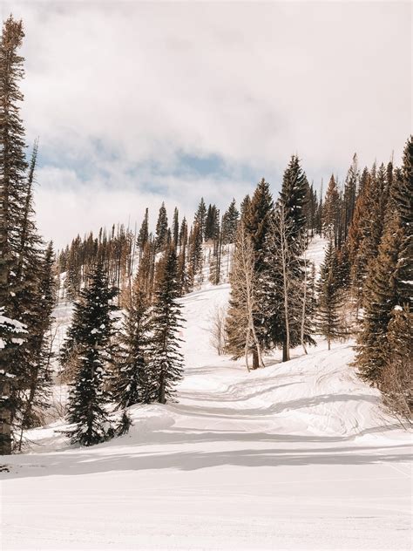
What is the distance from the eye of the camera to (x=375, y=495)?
665 cm

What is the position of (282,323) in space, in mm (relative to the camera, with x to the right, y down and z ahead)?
(6586, 4177, 28719)

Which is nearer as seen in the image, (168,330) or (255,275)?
(168,330)

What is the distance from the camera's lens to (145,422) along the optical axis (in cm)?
1562

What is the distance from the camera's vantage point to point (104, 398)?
58.1 ft

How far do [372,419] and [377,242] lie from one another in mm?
35040

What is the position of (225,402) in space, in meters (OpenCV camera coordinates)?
(1.24, 8.40, 22.03)

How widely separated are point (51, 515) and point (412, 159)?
34.5 m

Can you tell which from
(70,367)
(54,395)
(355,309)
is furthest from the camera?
(355,309)

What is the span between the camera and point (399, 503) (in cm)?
607

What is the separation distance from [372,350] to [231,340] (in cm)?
1646

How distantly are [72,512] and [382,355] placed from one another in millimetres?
16601

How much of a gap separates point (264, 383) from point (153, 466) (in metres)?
14.9

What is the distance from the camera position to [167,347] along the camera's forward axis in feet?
69.0

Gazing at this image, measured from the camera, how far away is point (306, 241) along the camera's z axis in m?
30.0

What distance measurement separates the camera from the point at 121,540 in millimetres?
4199

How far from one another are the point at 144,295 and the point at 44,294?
282 inches

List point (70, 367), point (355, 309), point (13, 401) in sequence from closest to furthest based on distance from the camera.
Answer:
point (13, 401) < point (70, 367) < point (355, 309)

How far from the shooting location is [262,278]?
30562 mm

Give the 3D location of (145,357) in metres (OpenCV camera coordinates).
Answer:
(-3.83, 5.08, 20.73)

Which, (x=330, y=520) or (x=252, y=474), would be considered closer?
(x=330, y=520)

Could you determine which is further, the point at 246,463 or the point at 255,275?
the point at 255,275

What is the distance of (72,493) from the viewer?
264 inches
